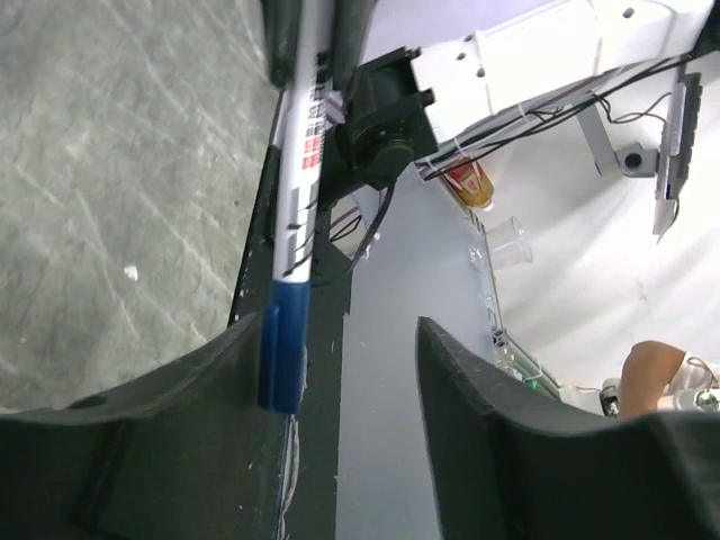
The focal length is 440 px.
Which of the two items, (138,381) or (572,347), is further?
(572,347)

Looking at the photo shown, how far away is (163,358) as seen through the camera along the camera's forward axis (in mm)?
260

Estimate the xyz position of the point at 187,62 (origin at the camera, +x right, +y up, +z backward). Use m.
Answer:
(-0.146, 0.179, -0.372)

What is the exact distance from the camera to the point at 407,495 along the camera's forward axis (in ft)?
1.31

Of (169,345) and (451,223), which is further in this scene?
(451,223)

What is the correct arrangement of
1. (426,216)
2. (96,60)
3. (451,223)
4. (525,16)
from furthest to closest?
(451,223) > (426,216) > (525,16) > (96,60)

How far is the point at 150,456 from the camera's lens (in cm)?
6.4

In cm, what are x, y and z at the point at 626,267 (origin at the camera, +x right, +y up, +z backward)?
(73.7, 1.6, -120.2)

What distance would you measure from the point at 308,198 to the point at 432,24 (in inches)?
23.39

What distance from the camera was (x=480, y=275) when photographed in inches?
32.27

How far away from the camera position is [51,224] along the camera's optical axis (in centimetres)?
23.5

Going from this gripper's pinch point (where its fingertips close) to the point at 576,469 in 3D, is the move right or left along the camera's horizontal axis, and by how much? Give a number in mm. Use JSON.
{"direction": "right", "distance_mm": 28}

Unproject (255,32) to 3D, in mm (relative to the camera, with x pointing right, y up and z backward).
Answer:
(-113, 266, -483)

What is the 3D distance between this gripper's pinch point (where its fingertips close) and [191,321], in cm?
17.0

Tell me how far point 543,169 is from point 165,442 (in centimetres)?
98.3

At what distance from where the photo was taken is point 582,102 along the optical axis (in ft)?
2.15

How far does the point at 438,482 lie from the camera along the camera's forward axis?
9.9 centimetres

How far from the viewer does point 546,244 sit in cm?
113.0

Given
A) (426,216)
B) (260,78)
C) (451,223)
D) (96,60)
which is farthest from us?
(451,223)

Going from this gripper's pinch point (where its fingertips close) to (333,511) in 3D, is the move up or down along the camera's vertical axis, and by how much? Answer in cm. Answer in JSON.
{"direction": "down", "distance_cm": 15.5}

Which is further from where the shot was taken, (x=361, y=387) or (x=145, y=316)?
(x=361, y=387)

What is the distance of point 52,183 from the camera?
0.24 metres

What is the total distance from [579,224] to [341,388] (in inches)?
35.63

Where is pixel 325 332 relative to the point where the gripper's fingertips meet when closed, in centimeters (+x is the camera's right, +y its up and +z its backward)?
(-2.3, -3.4, -23.4)

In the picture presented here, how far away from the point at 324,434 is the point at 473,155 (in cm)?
63.6

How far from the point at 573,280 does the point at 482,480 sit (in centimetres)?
136.6

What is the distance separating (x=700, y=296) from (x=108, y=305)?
4.943 ft
